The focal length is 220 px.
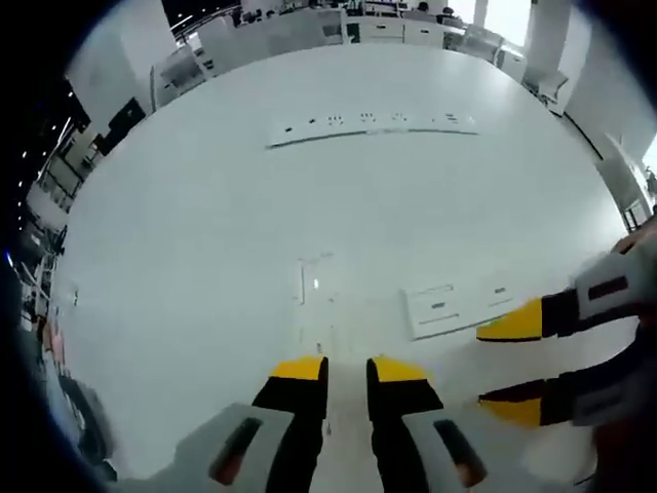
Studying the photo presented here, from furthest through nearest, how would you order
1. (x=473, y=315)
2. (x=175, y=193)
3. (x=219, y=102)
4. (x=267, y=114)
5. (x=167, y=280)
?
(x=219, y=102) > (x=267, y=114) > (x=175, y=193) > (x=167, y=280) > (x=473, y=315)

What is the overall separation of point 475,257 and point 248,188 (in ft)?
0.685

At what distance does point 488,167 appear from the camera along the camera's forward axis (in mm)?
176

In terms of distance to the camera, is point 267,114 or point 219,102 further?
point 219,102

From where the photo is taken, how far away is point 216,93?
34.4 centimetres

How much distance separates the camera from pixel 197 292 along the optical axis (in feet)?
0.499

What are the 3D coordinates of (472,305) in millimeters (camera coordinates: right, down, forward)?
(93, 35, 130)

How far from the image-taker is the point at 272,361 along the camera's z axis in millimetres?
128

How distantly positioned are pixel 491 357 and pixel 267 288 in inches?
6.72

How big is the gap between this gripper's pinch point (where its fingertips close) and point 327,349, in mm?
13

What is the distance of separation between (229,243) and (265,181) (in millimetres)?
69

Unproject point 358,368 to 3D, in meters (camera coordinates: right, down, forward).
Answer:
(0.011, 0.071, 0.123)

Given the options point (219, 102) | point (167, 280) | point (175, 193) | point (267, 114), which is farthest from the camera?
point (219, 102)

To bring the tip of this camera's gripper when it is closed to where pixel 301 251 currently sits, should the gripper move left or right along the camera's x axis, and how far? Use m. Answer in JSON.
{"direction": "left", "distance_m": 0.027}

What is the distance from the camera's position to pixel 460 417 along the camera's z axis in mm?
49

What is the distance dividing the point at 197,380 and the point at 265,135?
0.880 ft

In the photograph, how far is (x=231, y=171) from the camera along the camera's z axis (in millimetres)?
204

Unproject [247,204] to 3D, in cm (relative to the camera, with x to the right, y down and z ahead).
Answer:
(-8.6, -4.6, 18.1)

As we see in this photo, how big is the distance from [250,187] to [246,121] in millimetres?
148

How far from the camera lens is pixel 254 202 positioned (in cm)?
18.1

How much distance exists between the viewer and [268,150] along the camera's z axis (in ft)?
0.685

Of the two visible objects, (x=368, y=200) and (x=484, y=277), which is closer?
(x=484, y=277)

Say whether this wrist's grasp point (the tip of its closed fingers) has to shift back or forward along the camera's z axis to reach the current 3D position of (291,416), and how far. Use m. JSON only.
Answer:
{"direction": "back", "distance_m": 0.066}

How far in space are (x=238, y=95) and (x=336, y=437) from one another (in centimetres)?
52.5

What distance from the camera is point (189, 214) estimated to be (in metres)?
0.188

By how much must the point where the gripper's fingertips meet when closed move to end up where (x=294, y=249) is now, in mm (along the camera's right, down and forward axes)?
(-33, -55, 34)

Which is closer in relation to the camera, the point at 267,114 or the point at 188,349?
the point at 188,349
